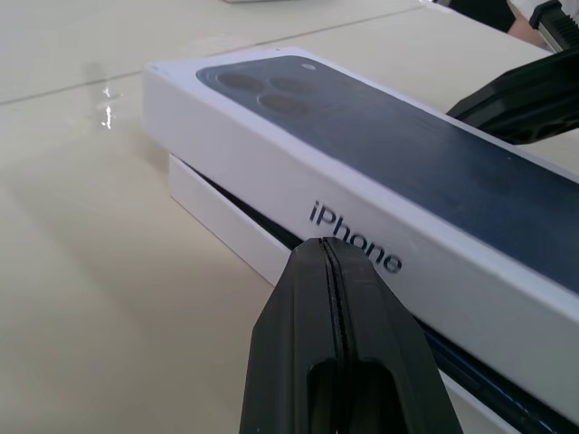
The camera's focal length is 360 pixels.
Prompt: Is the white box located at x=217, y=203 nearer than 200 mm to the camera or not? Yes or no?
Response: Yes

Prompt: Is the spot at pixel x=479, y=148 nearer than 70 mm to the camera or not? Yes or no?
Response: No

Prompt: Is the spot at pixel x=431, y=209 nearer than 70 mm to the camera or not? Yes or no?
Response: No

Prompt: Is the spot at pixel x=152, y=276 nearer than 74 mm to the camera or not? Yes or no?
Response: No

Prompt: Is the spot at pixel x=197, y=211 nearer than 100 mm to the camera or not? Yes or no?
Response: No

